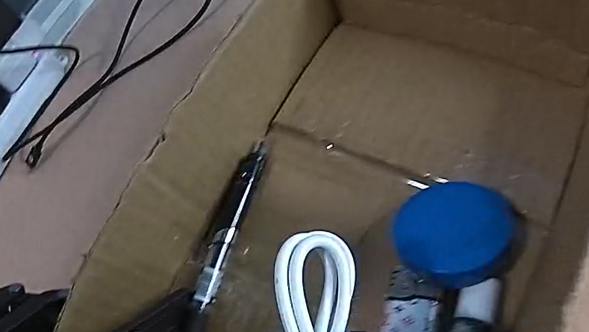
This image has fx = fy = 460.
Q: If a box is put right beside the black pen at column 219, row 239 on its left-hand side in the picture, is it horizontally closer to the blue round lid at column 455, row 232 than the black pen at column 219, row 239 is?
A: no
Q: Seen from the camera, which direction should I sweep my arm to get from the blue round lid at column 455, row 232 over to the black pen at column 219, row 239: right or left?
A: left
